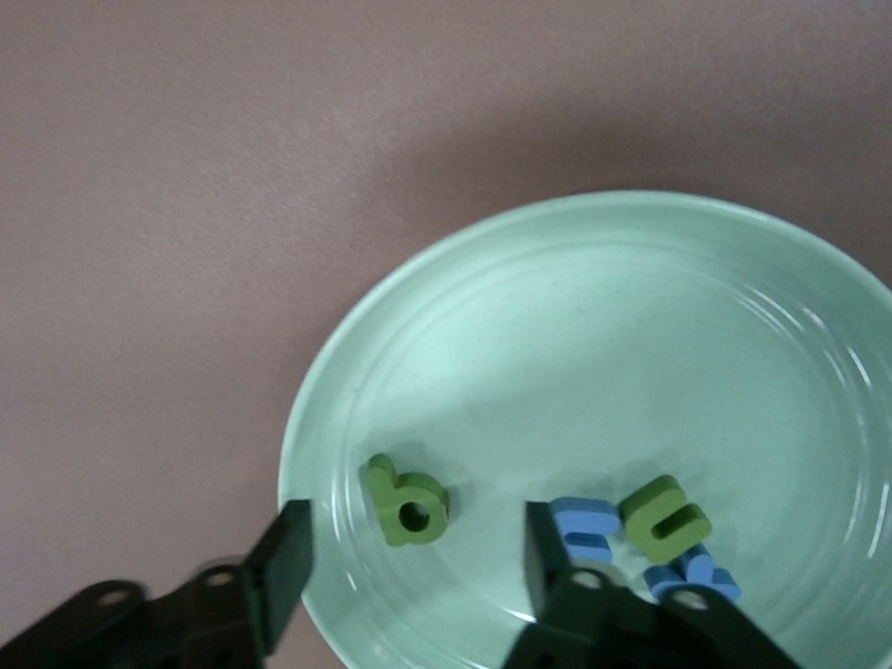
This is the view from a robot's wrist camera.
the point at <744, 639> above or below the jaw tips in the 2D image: below
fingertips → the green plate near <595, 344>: 8 centimeters
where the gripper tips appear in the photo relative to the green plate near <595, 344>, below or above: below
